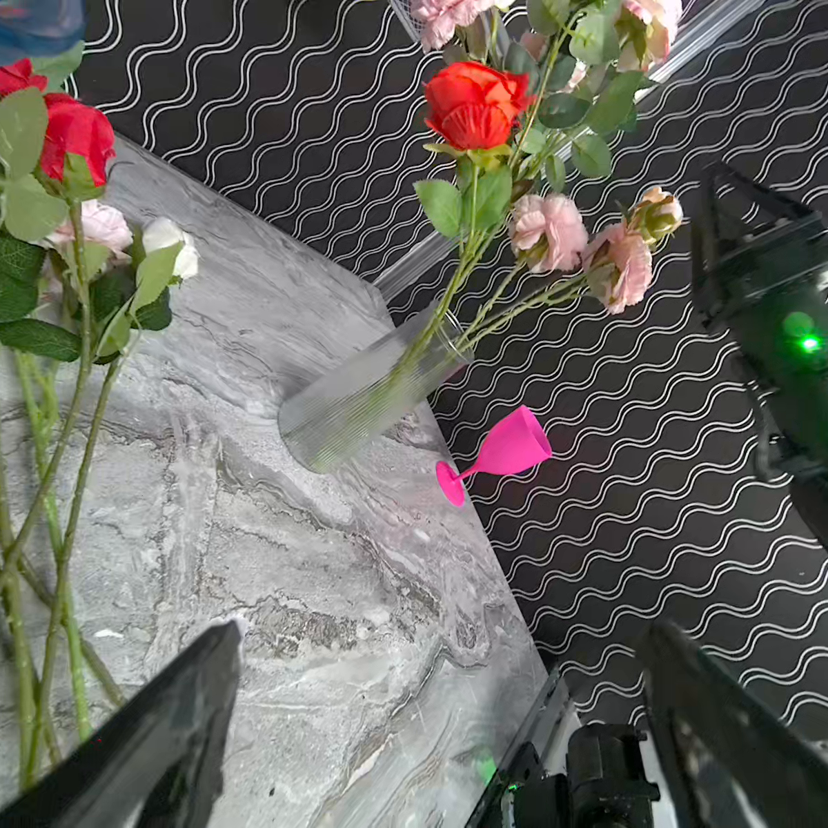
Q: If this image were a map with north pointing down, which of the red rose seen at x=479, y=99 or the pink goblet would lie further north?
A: the pink goblet
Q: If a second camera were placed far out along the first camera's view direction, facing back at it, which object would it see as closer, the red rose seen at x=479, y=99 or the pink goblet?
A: the pink goblet
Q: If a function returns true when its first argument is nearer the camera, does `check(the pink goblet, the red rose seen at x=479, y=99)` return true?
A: no
